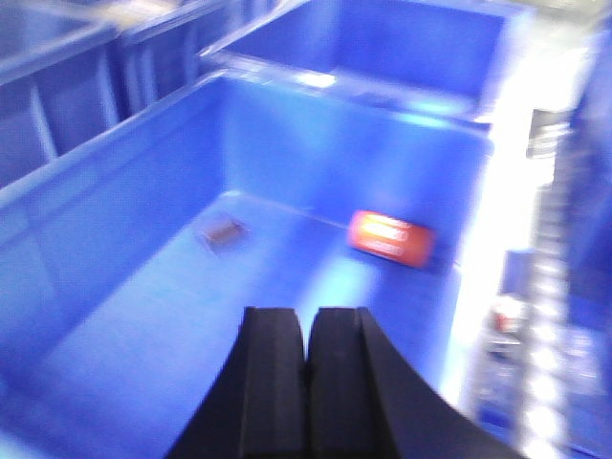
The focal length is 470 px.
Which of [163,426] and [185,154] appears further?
[185,154]

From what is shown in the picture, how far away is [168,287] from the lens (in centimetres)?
48.6

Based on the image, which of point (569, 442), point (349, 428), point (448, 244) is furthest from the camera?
point (448, 244)

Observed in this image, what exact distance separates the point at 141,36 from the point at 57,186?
1.016 ft

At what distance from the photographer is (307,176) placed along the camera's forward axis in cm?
57.0

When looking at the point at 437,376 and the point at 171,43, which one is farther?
the point at 171,43

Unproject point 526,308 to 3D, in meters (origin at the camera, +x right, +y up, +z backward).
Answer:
(0.258, -0.109, -0.553)

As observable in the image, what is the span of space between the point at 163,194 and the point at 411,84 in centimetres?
60.9

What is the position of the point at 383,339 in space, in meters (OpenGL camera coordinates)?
(0.017, -0.026, -0.098)

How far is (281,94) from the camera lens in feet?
1.728

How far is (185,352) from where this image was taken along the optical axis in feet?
1.408

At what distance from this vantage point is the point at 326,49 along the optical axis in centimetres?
88.4

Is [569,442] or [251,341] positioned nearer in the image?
[251,341]

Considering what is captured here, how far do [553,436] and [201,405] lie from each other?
0.443 meters

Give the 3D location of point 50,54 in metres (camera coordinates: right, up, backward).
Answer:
(-0.261, 0.166, -0.492)

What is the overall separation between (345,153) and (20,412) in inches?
15.16

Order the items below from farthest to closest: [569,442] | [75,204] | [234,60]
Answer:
[234,60]
[569,442]
[75,204]

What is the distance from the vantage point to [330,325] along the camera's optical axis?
0.347 ft

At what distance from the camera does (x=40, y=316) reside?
1.285 ft

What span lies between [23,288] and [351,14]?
75.1cm

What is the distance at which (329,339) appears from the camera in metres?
0.102

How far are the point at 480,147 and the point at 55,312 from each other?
0.418 m

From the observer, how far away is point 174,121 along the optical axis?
462mm
